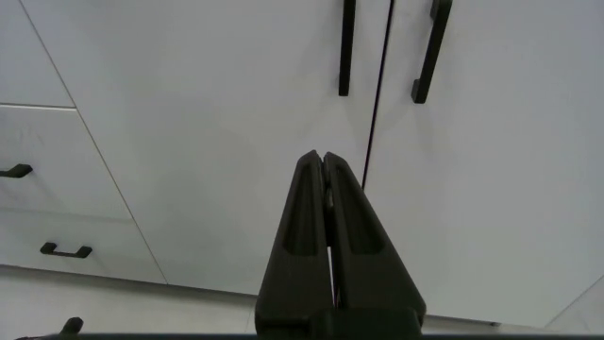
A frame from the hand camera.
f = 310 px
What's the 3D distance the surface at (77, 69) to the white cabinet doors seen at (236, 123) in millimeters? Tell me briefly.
About 195 millimetres apart.

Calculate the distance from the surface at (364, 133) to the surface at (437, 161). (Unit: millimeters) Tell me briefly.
roughly 94 millimetres

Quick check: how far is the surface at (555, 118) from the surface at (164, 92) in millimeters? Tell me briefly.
Close to 430 millimetres.

